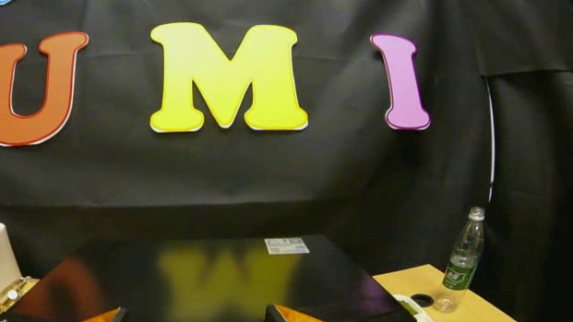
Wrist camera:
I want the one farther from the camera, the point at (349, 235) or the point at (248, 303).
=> The more distant is the point at (349, 235).
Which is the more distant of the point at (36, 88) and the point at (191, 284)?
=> The point at (36, 88) is further away.
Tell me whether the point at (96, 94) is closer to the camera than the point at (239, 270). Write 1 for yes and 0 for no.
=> 0
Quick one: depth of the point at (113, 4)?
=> Somewhere near 506 mm.
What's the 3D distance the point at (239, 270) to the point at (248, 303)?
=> Estimated: 59 mm.
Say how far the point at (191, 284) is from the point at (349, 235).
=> ~499 mm
